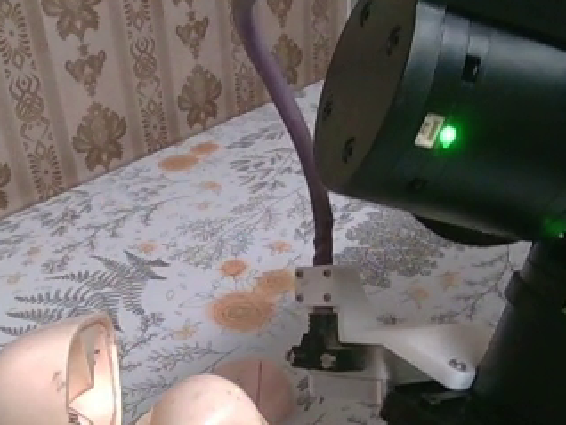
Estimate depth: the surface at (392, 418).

Looks like 0.21 m.

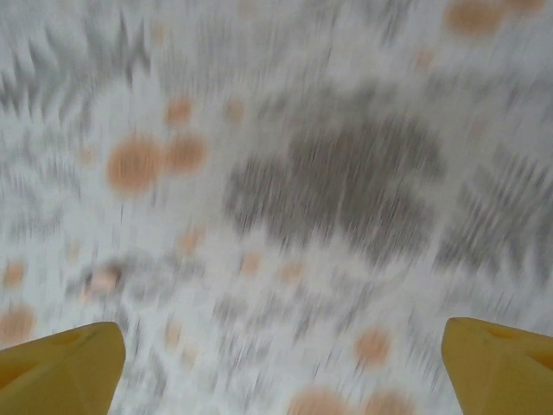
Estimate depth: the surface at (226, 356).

Looks like 0.22 m.

